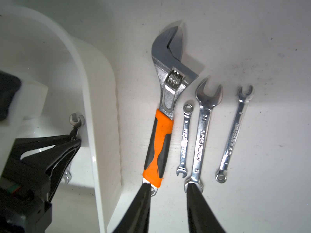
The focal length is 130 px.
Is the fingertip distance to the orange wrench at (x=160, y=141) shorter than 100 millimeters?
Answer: yes
